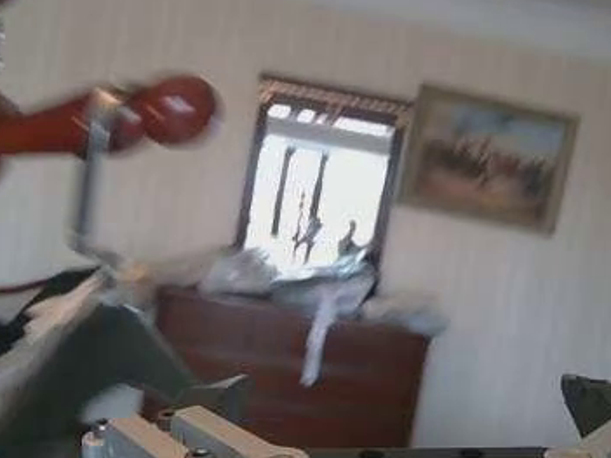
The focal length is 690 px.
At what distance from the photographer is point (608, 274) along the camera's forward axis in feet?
11.099

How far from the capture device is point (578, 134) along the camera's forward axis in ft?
11.018

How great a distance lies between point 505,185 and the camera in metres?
3.365

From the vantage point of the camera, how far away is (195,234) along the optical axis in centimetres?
341.3

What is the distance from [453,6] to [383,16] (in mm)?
351

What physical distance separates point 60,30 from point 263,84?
1.008m

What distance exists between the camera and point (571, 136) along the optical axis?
335.0 centimetres

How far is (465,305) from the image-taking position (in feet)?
11.181

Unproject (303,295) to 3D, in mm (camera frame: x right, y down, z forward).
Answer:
(-1, 283, 2956)

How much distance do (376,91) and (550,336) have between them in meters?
1.526

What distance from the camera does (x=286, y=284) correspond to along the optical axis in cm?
299.1

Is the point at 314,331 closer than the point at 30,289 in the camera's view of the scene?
Yes

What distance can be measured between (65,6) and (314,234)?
5.308ft

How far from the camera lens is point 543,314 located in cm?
340.0

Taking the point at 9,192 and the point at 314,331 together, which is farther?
the point at 9,192

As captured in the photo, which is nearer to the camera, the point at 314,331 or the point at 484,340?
the point at 314,331

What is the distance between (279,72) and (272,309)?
1192 mm

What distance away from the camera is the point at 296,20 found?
336.7 centimetres

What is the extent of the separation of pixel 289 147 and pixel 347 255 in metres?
0.594

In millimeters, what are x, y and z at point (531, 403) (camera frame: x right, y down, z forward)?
(1163, 894, 3420)

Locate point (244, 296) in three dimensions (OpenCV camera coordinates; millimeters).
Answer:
(-255, 292, 2989)
